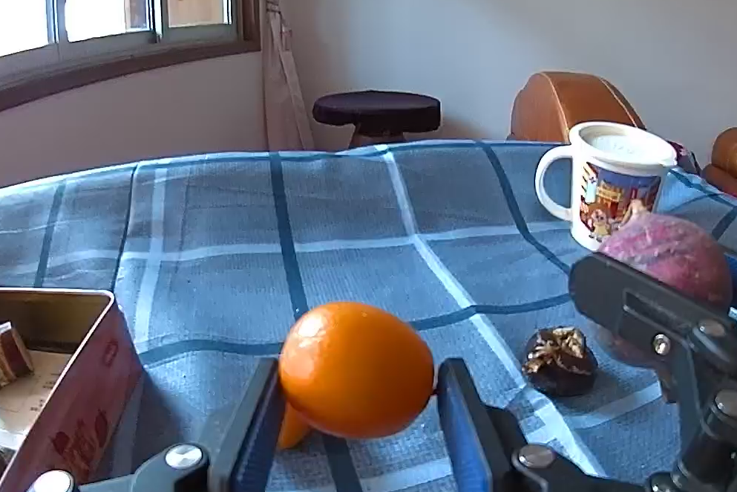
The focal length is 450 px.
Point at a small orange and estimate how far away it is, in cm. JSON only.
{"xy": [355, 368], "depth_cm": 10.1}
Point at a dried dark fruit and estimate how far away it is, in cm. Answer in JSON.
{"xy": [560, 364], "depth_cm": 21.0}
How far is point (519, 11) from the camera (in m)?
2.033
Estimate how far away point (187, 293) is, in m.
0.294
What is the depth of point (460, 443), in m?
0.088
